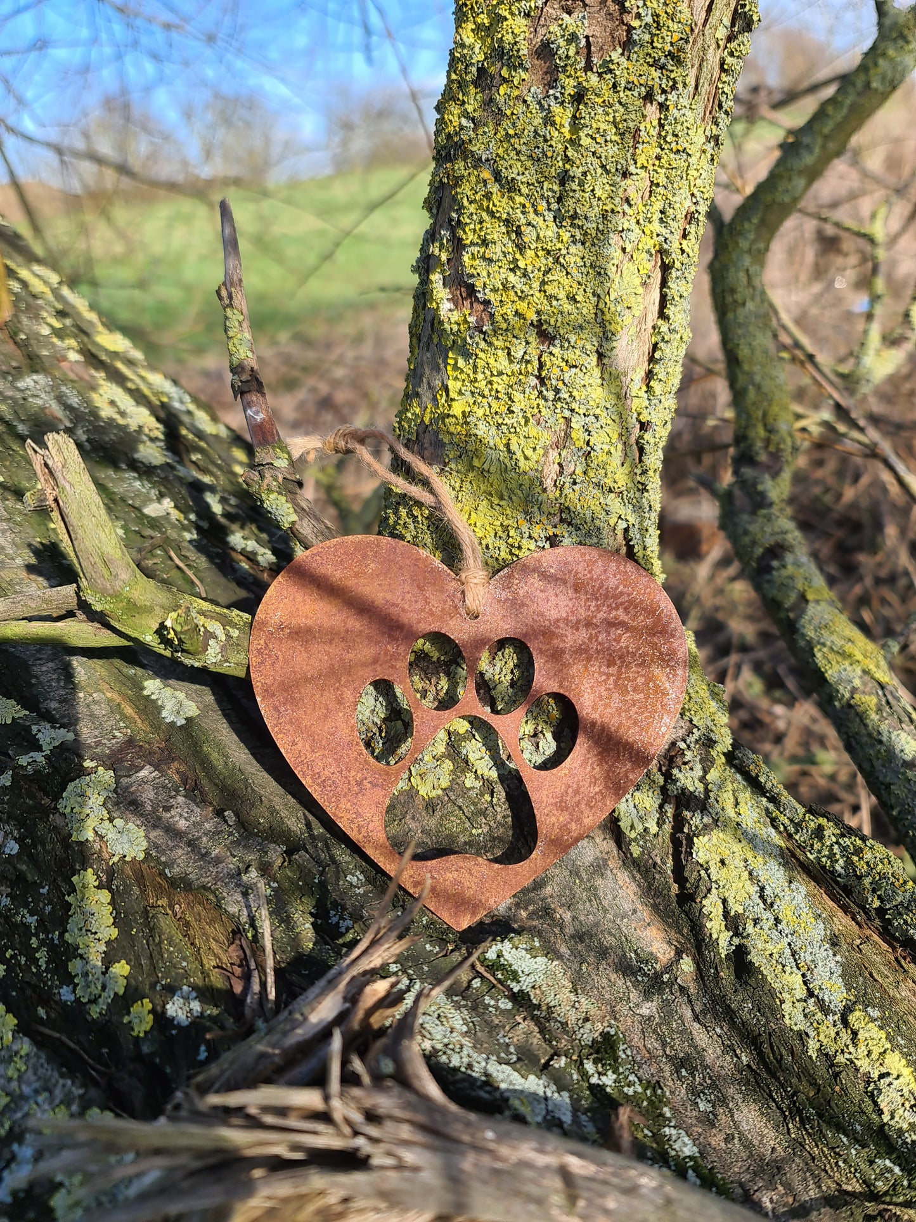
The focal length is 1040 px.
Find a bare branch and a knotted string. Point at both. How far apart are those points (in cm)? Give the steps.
Bare branch: pixel (258, 409), depth ≈ 25.9 cm
Knotted string: pixel (432, 498), depth ≈ 25.2 cm
Difference across the image ≈ 4.9 cm
Depth difference = 25.9 − 25.2 = 0.7 cm
Distance = √(difference across the image² + depth difference²) = √(4.9² + 0.7²) = 4.9 cm
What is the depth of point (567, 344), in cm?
24.6
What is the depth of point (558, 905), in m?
0.251
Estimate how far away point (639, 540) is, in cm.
26.5
